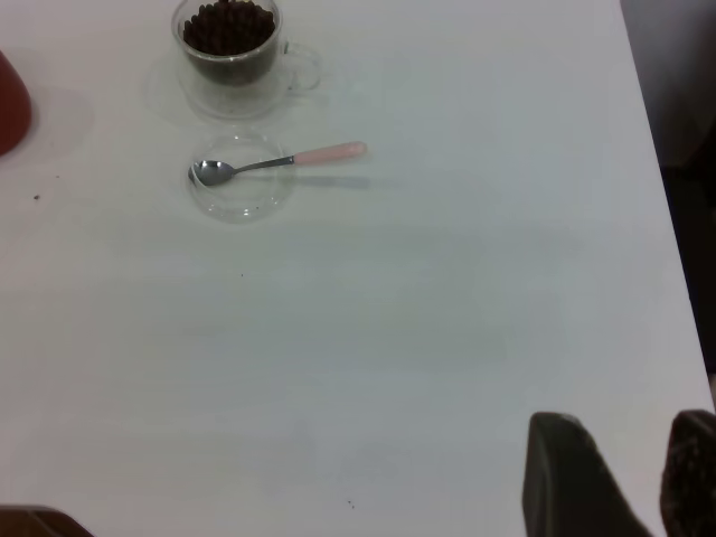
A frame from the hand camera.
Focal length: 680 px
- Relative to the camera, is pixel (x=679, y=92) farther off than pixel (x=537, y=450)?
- Yes.
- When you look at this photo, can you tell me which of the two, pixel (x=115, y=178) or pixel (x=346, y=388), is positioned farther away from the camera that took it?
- Pixel (x=115, y=178).
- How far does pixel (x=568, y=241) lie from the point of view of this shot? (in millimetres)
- About 543 millimeters.
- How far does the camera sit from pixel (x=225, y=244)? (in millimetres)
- About 540 millimeters.
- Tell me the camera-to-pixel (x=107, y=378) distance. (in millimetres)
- About 487 millimeters.
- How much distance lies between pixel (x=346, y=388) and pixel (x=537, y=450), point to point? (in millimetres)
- About 377 millimeters.
